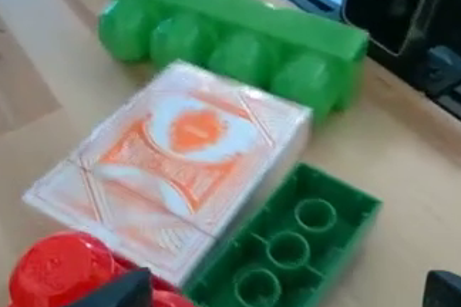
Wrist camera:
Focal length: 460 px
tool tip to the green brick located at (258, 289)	0.020 m.
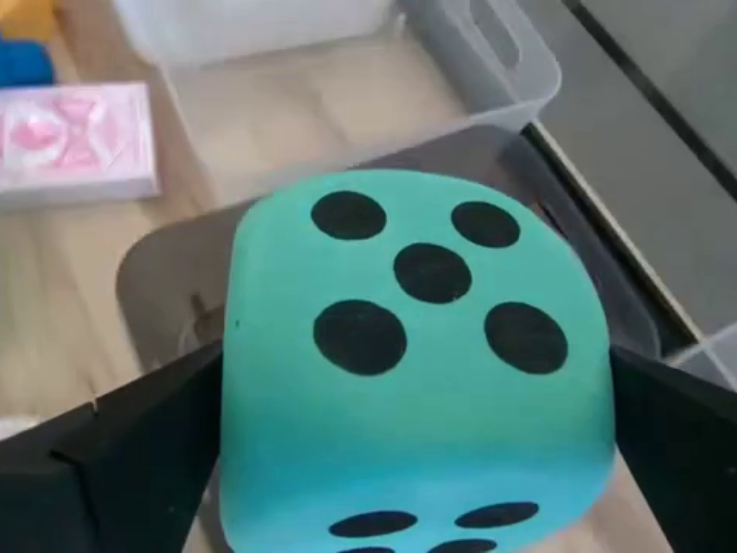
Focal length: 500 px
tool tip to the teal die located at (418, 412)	0.029 m.
